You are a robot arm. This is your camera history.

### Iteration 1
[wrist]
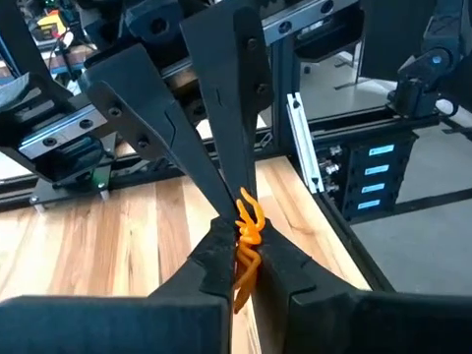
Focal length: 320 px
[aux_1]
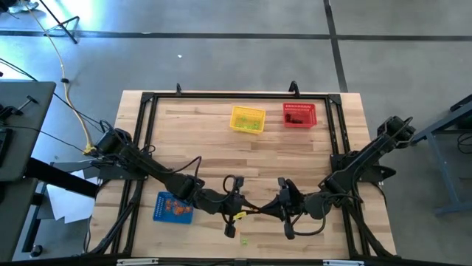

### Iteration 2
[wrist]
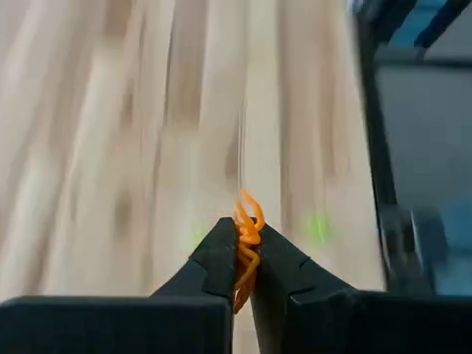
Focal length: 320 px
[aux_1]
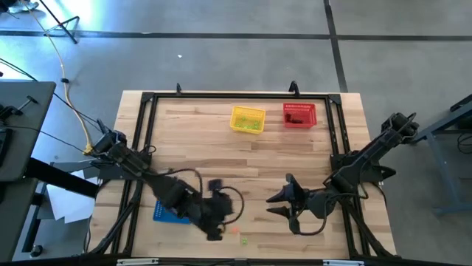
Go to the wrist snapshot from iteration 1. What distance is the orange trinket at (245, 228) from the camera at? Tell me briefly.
About 3.8 in.
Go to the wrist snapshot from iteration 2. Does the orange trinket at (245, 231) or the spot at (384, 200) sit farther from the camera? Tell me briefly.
the spot at (384, 200)
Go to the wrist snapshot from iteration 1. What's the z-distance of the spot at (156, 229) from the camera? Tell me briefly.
Around 17.3 in.
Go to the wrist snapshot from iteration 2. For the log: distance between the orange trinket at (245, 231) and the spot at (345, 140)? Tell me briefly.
About 11.4 in.
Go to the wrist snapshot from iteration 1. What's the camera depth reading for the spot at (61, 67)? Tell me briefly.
Close to 50.8 in.
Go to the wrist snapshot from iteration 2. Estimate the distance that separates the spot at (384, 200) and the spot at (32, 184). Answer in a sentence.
It comes to 14.1 in.
